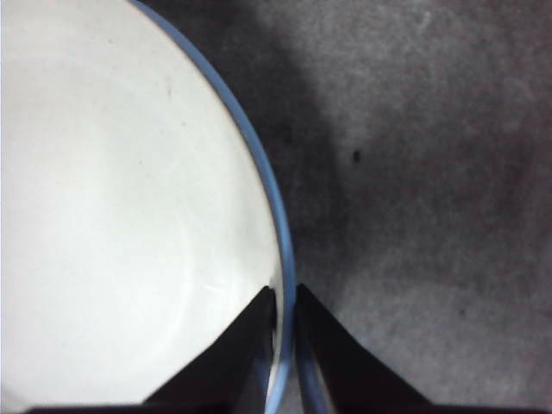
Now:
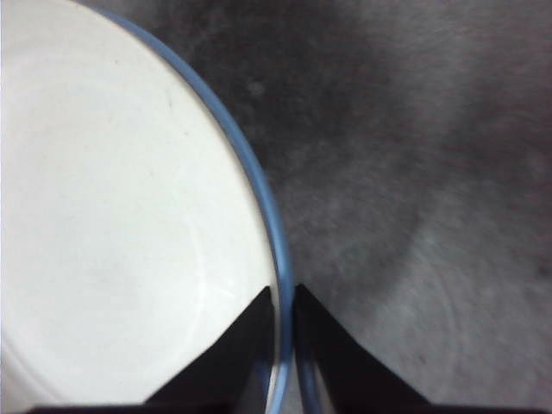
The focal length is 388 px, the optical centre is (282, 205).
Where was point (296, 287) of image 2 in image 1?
on the gripper
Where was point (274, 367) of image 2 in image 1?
moved
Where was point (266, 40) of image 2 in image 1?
out of view
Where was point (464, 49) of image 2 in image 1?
out of view
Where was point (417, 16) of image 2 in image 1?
out of view
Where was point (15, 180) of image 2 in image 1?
out of view
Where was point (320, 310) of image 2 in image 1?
on the gripper
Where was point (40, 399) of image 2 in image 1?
out of view
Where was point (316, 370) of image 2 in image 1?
on the gripper
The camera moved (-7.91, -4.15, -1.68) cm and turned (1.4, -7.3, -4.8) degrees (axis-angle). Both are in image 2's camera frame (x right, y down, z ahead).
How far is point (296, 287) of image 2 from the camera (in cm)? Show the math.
Match in image 1: it moves with the camera, so can't triangulate
Estimated depth ≈ 11.9 cm
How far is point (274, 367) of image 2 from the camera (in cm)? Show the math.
Match in image 1: it moved, so can't triangulate
Estimated depth ≈ 11.1 cm
